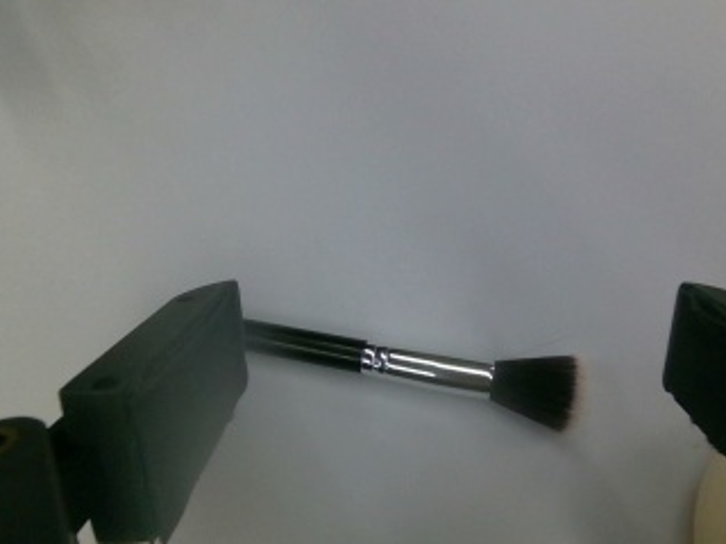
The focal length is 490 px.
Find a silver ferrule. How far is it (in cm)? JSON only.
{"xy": [459, 375], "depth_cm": 17.2}
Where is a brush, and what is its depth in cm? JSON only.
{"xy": [525, 384], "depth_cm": 16.6}
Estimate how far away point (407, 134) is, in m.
0.216
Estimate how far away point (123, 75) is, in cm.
24.4
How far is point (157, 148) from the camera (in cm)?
22.7
